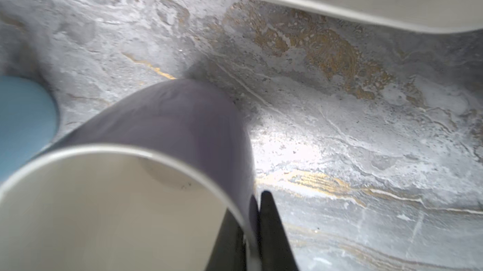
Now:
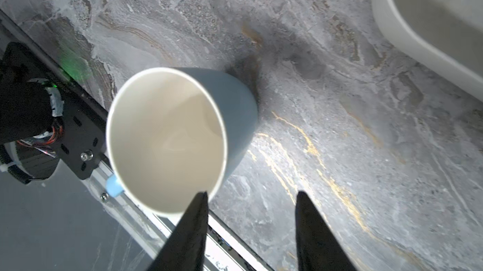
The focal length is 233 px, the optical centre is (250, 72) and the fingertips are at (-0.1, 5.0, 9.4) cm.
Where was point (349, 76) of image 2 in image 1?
[119, 22]
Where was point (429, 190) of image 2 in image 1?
[231, 102]
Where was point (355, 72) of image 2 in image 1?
[123, 15]
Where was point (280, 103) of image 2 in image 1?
[71, 82]
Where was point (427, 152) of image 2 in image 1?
[214, 65]
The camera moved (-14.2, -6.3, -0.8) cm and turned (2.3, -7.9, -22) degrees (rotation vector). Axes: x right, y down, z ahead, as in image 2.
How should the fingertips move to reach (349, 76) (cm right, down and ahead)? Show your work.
In image 1: (119, 22)
Lens distortion: small
With the camera's turn undone = (119, 22) rotated by (-2.3, 7.9, 22) degrees = (183, -2)
Parallax in x = 183 - 349 = -166 px
Pixels from centre = 183 - 250 = -67 px
Depth = (focal length * move right - pixels from centre * move ahead) / parallax = (233 * (-14.2) - (-67) * (-0.8)) / (-166) = (-3308.6 - 53.6) / (-166) = -3362.2 / (-166) = 20.3 cm
Right of the camera = (x - centre x) * depth / focal length = (349 - 250) * 20.3 / 233 = 8.6 cm
Down from the camera = (y - centre y) * depth / focal length = (76 - 72) * 20.3 / 233 = 0.3 cm
From the fingertips = (right, down, depth) - fingertips = (8.6, 0.3, 20.3) - (-0.1, 5.0, 9.4) = (8.7, -4.7, 10.9) cm
Between the fingers? no
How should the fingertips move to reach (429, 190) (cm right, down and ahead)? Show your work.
In image 1: (231, 102)
Lens distortion: small
With the camera's turn undone = (231, 102) rotated by (-2.3, 7.9, 22) degrees = (251, 108)
Parallax in x = 251 - 429 = -178 px
Pixels from centre = 251 - 250 = 1 px
Depth = (focal length * move right - pixels from centre * move ahead) / parallax = (233 * (-14.2) - 1 * (-0.8)) / (-178) = (-3308.6 - (-0.8)) / (-178) = -3307.8 / (-178) = 18.6 cm
Right of the camera ≈ 14.4 cm
Down from the camera ≈ 8.8 cm
From the fingertips = (right, down, depth) - fingertips = (14.4, 8.8, 18.6) - (-0.1, 5.0, 9.4) = (14.5, 3.8, 9.2) cm
Between the fingers? no
